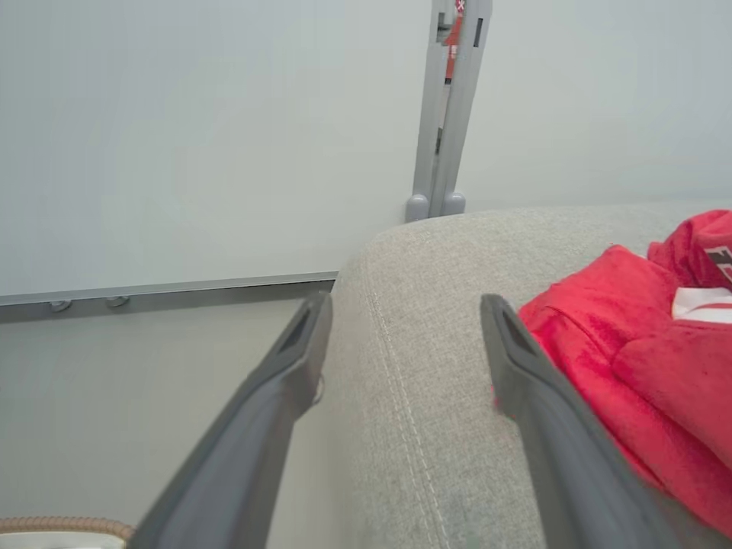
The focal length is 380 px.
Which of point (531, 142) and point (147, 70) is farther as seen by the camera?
point (531, 142)

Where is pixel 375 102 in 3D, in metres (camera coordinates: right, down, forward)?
(0.015, -0.246, 0.536)

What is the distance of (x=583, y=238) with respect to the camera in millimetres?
317

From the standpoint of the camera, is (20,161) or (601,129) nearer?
(20,161)

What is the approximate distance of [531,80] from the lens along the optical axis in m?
0.545

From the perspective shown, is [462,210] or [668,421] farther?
[462,210]

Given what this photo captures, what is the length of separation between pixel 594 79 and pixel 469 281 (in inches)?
19.60

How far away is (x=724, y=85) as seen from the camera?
0.586m

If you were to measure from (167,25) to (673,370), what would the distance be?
0.578m

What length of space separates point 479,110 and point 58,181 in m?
0.619

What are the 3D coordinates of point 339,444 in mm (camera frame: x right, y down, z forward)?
(-19, 126, 278)

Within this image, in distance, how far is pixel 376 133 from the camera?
564 millimetres

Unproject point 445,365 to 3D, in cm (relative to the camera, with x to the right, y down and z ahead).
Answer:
(5.1, 5.8, 23.4)

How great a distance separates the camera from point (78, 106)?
0.486 meters

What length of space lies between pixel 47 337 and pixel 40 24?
50.4 centimetres

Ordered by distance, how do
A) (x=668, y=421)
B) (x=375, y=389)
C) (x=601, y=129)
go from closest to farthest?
(x=668, y=421) → (x=375, y=389) → (x=601, y=129)

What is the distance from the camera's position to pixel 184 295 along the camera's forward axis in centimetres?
76.8

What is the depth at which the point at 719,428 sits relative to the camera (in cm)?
12.6

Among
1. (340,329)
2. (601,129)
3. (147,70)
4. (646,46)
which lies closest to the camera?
(340,329)

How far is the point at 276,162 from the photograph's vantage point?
57.0cm

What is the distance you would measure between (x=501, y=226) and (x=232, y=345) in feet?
1.679

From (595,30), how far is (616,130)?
17.9 cm

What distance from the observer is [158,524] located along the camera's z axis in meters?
0.053
